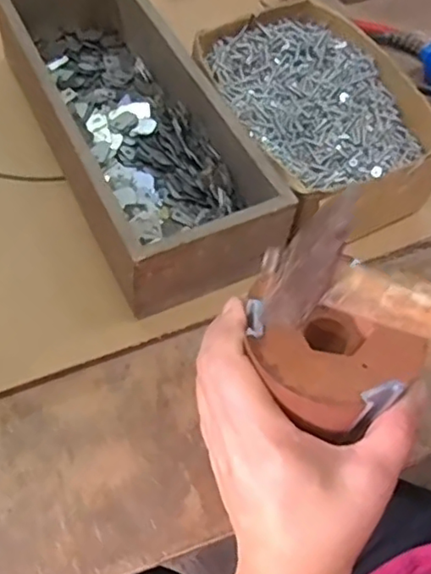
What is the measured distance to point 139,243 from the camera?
1.029 ft

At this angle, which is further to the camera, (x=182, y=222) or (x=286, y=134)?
(x=286, y=134)

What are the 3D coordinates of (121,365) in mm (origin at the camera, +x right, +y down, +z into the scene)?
(-58, 49, 356)

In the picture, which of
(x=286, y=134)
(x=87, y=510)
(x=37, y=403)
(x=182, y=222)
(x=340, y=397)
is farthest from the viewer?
(x=286, y=134)

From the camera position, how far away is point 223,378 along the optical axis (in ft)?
0.849

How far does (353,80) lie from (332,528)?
303 millimetres

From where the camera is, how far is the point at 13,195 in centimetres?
39.9

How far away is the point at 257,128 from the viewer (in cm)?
41.1

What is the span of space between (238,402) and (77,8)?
366 millimetres

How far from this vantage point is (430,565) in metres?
0.373

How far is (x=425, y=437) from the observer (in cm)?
35.0

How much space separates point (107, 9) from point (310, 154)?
21.6 centimetres

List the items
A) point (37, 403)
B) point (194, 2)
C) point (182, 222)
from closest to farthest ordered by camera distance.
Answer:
point (37, 403)
point (182, 222)
point (194, 2)

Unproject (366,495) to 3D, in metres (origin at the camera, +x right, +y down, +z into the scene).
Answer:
(0.063, 0.089, 0.256)

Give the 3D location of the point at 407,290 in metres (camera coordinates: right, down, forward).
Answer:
(0.067, 0.002, 0.222)

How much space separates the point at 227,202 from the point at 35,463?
0.198 metres

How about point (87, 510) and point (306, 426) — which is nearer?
point (306, 426)

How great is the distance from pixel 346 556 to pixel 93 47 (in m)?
0.407

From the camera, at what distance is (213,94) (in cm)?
38.3

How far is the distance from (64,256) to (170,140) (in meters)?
0.110

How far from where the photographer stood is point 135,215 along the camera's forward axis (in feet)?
1.212

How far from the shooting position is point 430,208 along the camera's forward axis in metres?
0.426

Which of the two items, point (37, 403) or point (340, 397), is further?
point (37, 403)
